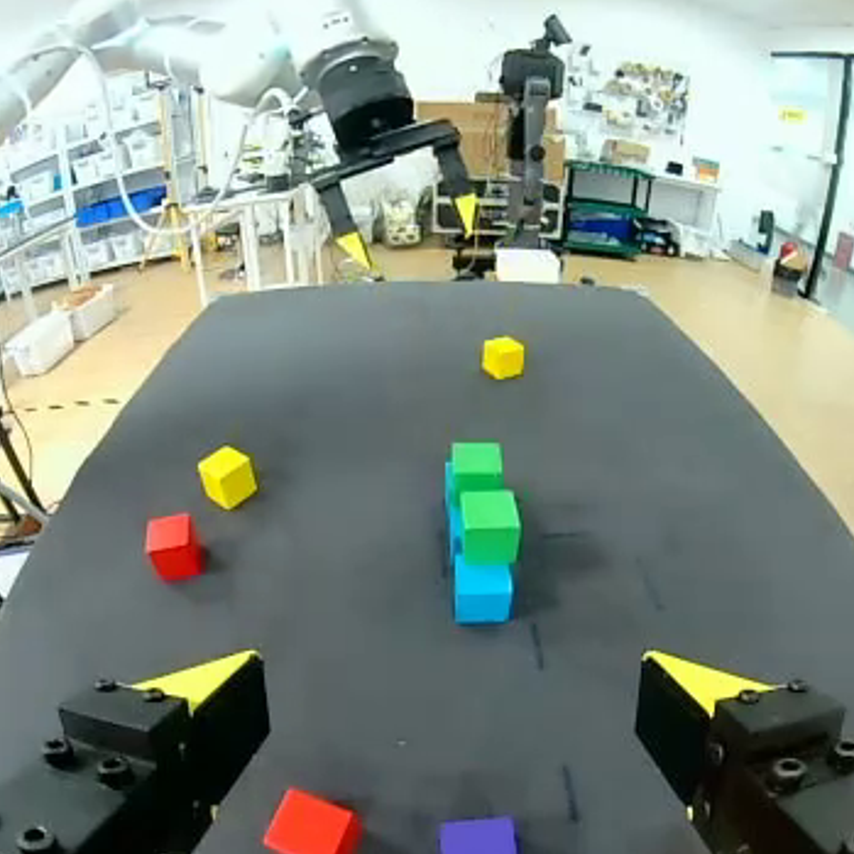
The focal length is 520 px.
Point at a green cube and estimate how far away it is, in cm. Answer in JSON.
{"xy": [490, 519], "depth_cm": 27.7}
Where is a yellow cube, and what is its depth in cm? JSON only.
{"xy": [223, 471], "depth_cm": 34.5}
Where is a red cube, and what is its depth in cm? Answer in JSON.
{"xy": [174, 556], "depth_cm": 29.0}
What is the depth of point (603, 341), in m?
0.61
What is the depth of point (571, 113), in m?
3.48
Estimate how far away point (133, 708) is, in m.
0.06
